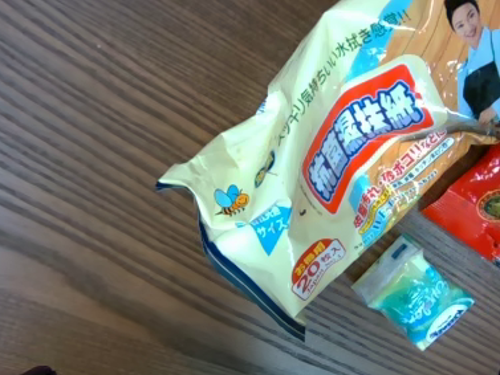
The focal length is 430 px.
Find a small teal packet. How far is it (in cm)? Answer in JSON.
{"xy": [402, 288], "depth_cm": 27.1}
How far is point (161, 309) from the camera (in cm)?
27.2
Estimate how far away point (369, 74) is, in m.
0.21
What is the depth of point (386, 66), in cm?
20.7
